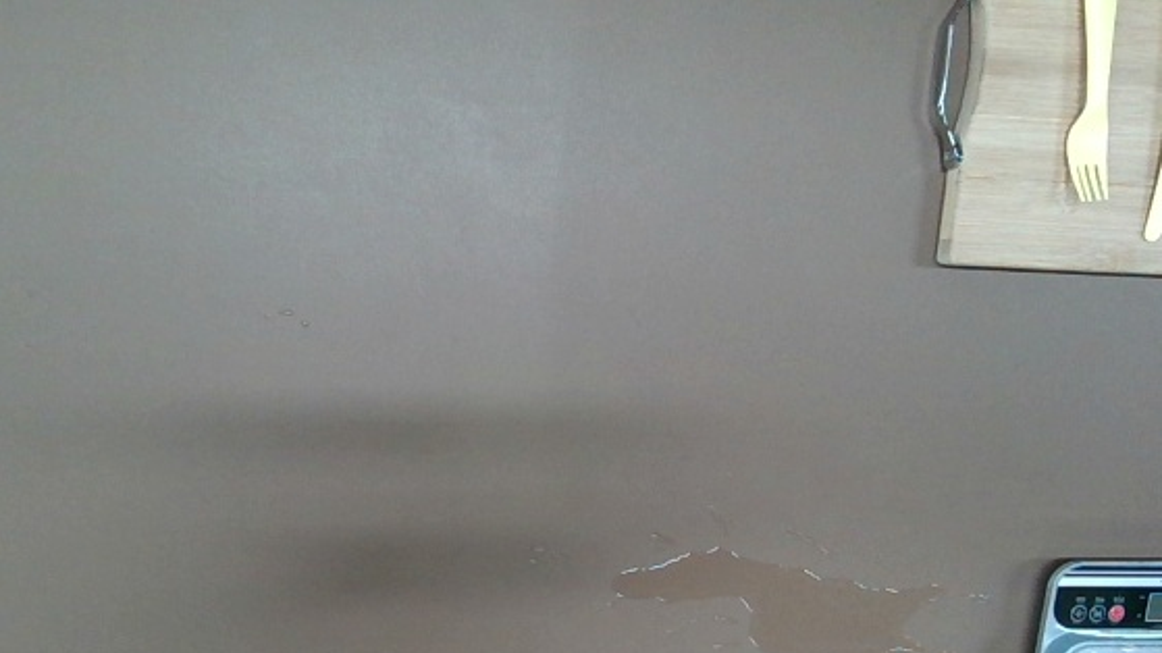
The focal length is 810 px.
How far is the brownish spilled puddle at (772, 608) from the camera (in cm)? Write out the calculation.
True size ≈ 6.5 cm
Edges: (765, 652), (780, 566)
Apparent size = √((780 - 765)² + (652 - 566)²) = 87 px
Distance = focal length · true size / apparent size = 810 · 6.5 / 87 = 60.5 cm
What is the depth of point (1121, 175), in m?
0.515
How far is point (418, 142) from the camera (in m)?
0.483
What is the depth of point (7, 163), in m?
0.466
